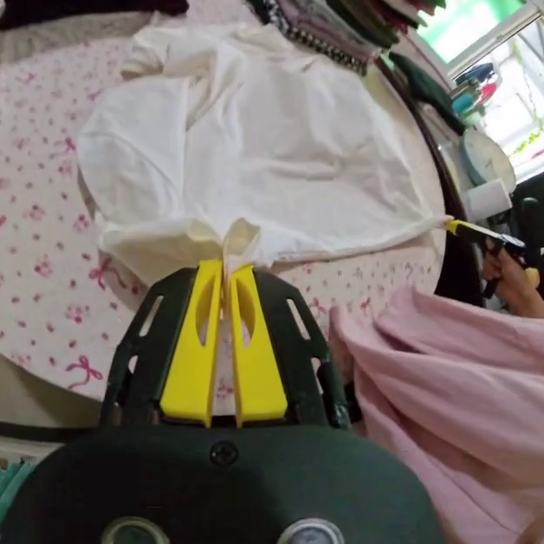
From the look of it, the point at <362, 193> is thirty-five centimetres from the camera.
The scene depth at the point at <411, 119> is sixty-eight centimetres.
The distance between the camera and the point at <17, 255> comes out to thirteen centimetres.
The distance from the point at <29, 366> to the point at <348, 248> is thirty-five centimetres.
